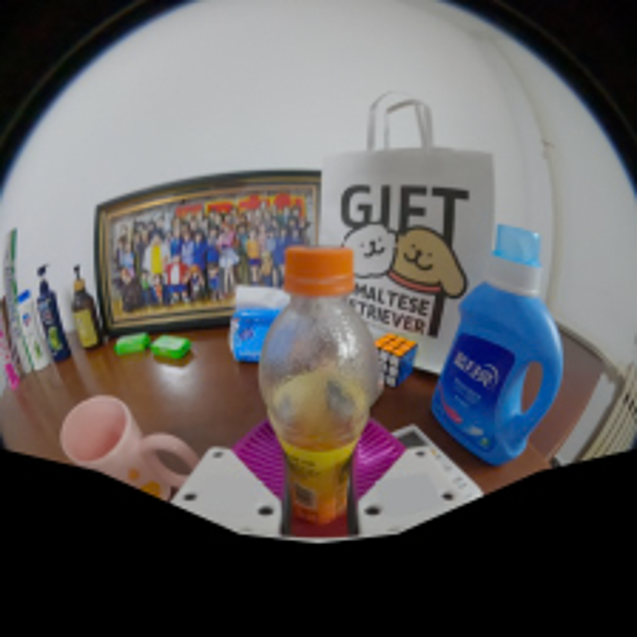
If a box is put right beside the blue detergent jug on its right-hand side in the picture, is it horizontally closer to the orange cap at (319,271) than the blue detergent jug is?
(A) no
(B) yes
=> A
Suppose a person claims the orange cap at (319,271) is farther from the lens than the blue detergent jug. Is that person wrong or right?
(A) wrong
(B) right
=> A
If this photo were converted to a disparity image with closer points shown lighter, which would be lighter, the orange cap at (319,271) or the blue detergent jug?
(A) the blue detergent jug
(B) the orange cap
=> B
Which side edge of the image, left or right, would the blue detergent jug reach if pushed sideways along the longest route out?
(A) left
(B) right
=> A
